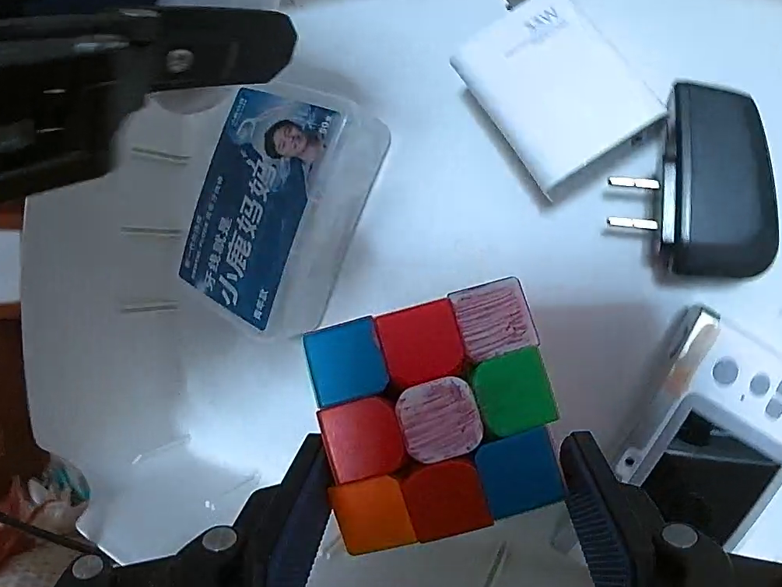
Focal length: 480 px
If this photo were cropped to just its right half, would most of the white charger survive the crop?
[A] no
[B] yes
B
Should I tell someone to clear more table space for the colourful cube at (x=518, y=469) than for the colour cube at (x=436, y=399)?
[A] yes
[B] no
B
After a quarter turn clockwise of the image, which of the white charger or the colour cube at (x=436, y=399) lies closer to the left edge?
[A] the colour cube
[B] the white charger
A
